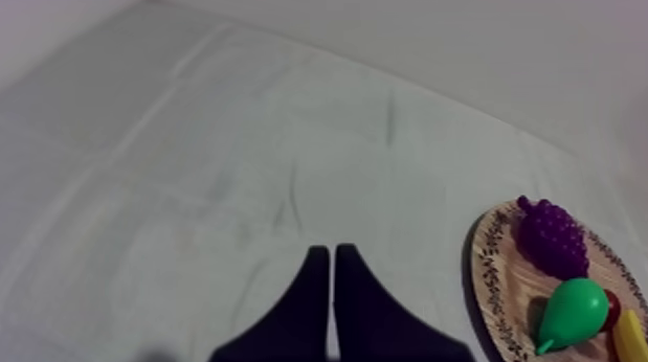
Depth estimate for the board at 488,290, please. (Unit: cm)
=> Estimated at 35.3 cm.
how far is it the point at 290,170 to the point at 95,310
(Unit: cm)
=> My estimate is 24.0 cm.
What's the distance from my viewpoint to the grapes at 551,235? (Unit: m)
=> Close to 0.380 m.
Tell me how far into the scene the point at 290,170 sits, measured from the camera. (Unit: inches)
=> It's roughly 16.7 in from the lens.
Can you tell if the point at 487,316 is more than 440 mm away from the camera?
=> no
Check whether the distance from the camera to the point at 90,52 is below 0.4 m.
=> no
